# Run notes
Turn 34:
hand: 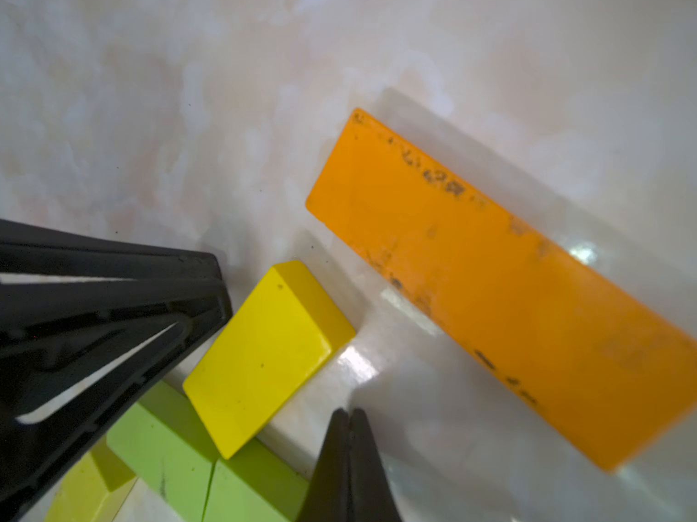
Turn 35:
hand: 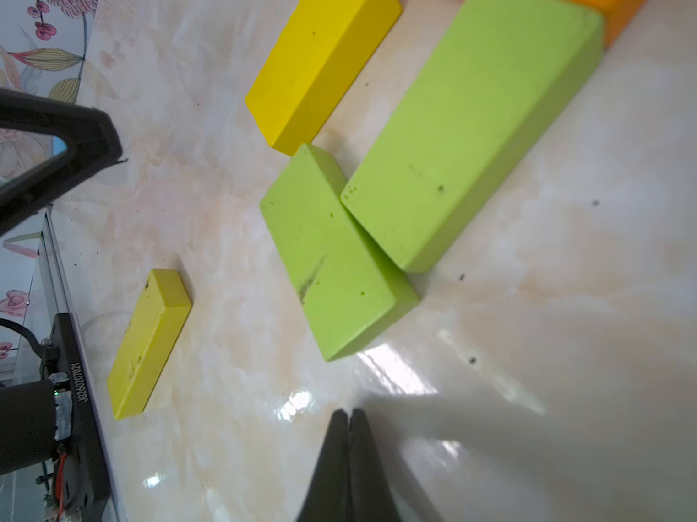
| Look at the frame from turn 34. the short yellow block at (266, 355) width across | 3.0 centimetres |
